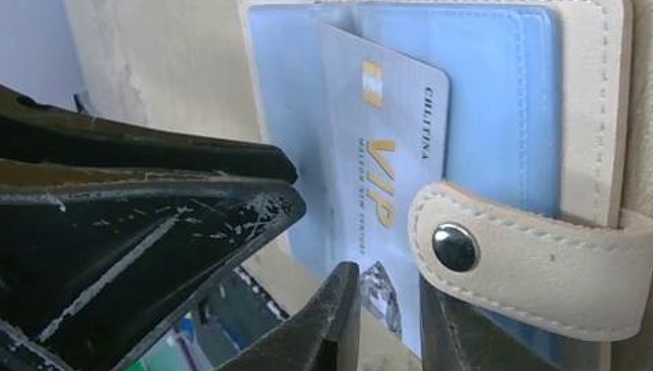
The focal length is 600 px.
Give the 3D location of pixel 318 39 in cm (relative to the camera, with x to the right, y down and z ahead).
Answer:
(-0.2, -4.4, 18.3)

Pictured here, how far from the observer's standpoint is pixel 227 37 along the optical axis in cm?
26.0

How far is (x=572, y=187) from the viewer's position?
113 millimetres

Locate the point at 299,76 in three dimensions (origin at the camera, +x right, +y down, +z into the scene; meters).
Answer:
(-0.008, -0.035, 0.199)

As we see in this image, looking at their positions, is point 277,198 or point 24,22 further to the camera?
point 24,22

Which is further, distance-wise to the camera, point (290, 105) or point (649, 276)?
point (290, 105)

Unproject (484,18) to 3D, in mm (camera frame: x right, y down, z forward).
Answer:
(32, -34, 119)

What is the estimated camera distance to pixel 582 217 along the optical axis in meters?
0.112

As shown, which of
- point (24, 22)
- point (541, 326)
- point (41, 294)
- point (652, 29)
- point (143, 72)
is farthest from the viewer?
point (24, 22)

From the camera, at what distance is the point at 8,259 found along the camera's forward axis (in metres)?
0.165

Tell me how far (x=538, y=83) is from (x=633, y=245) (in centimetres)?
3.4

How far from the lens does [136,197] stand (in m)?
0.164

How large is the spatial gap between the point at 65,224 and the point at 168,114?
0.761 ft

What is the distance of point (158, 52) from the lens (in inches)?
14.42

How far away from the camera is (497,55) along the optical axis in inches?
4.65

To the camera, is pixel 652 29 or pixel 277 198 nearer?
pixel 652 29

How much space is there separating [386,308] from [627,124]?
0.332ft

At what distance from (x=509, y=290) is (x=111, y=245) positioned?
0.109m

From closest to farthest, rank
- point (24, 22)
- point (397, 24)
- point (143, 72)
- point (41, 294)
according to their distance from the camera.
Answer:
point (397, 24) < point (41, 294) < point (143, 72) < point (24, 22)

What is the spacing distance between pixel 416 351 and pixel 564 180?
8.1 centimetres

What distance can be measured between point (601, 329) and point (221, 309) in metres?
0.321

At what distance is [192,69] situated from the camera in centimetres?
31.8

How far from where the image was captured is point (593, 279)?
105mm
